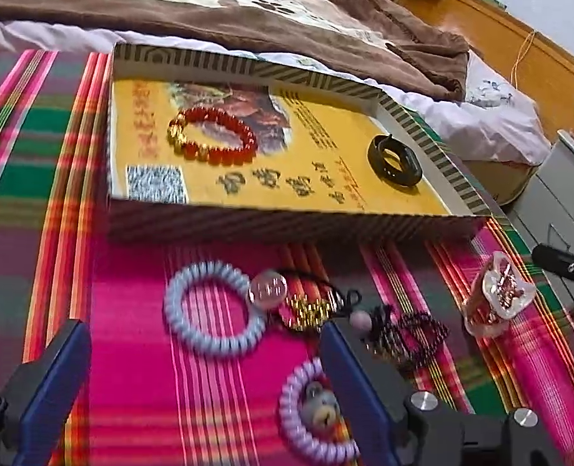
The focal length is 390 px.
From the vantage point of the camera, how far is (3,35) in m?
0.408

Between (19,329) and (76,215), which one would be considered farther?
(76,215)

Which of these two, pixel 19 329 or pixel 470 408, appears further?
pixel 470 408

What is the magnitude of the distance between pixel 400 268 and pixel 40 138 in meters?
0.284

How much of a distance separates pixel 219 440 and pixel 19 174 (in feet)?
0.658

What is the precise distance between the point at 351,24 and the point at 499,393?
1.442m

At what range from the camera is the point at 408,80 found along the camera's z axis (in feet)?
3.084

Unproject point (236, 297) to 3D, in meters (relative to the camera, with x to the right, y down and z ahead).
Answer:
(-0.027, 0.035, 0.206)

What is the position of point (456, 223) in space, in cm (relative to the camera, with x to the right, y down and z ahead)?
(14.5, -0.7, 30.5)

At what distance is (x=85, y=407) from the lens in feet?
0.438

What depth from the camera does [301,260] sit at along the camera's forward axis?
24.6 cm

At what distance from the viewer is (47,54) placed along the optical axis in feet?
1.052

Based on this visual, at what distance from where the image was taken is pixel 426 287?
277mm

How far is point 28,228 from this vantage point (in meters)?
0.179

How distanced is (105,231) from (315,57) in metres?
0.682

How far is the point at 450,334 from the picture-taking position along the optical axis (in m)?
0.251

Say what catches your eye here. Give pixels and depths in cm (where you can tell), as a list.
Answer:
- red bead bracelet [213, 143]
- yellow tray [431, 143]: 39.6 cm

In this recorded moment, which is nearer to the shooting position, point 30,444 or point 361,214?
point 30,444
